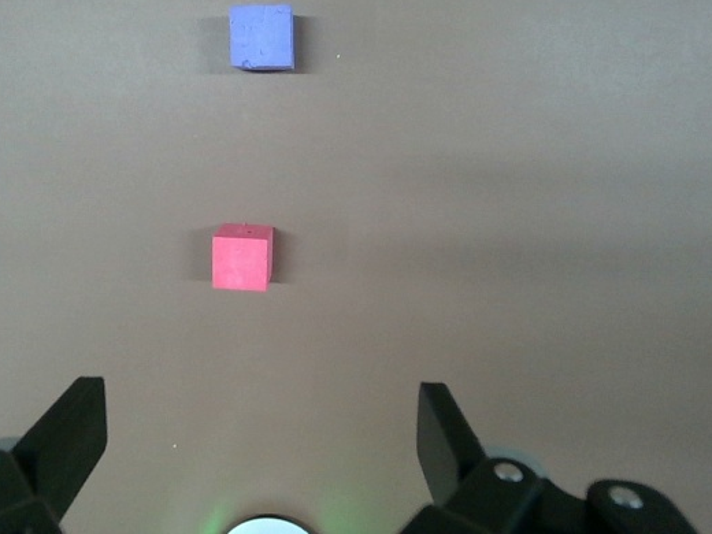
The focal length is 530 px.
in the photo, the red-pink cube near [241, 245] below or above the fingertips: above
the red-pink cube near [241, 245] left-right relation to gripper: left
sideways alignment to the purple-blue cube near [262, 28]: 2.4 centimetres to the left
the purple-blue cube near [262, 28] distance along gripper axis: 38.1 centimetres
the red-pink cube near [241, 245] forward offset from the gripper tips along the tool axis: 41.0 centimetres
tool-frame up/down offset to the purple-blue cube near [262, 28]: 21.1 centimetres up
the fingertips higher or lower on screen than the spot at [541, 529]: higher
